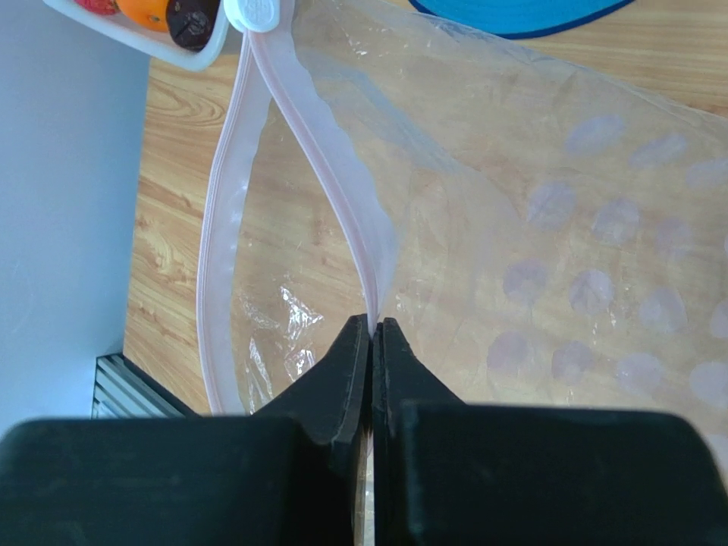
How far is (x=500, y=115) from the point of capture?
14.29 inches

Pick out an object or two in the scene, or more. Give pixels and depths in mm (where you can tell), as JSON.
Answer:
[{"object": "zipper", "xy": [330, 159]}, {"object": "bag", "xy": [632, 227], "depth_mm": 316}]

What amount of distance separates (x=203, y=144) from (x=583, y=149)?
0.42 metres

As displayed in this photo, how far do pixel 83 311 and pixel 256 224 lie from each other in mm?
366

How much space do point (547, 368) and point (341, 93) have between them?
0.943ft

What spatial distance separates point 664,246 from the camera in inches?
11.94

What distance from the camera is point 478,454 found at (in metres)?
0.03

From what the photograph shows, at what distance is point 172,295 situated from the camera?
634 mm

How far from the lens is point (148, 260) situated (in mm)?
660

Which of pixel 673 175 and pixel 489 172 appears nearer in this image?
pixel 673 175

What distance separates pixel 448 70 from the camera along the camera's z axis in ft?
1.26

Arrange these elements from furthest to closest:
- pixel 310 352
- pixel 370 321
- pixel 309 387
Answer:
pixel 310 352 > pixel 370 321 > pixel 309 387

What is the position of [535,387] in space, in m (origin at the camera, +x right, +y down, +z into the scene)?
(0.128, 0.085, 0.362)

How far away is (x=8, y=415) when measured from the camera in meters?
0.68

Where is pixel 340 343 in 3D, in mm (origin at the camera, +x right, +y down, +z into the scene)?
(-6, 17, 120)

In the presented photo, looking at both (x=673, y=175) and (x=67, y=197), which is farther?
(x=67, y=197)

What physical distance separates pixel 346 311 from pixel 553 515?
17.13 inches

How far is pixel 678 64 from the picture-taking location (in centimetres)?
29.3
